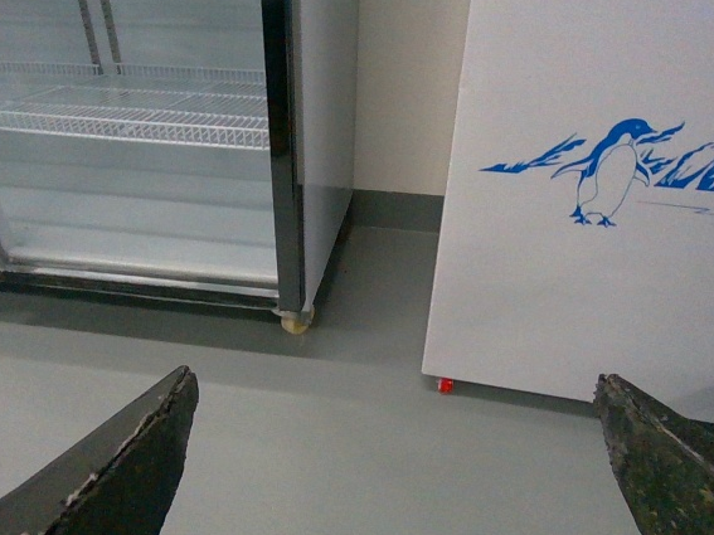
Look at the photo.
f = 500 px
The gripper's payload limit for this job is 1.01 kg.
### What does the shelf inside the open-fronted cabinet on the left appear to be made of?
The shelf appears to be made of white-coated metal wire.

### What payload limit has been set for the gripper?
1.01 kg

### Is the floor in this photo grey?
Yes, it is grey.

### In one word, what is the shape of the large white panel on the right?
Rectangular

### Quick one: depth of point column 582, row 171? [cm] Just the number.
55.6

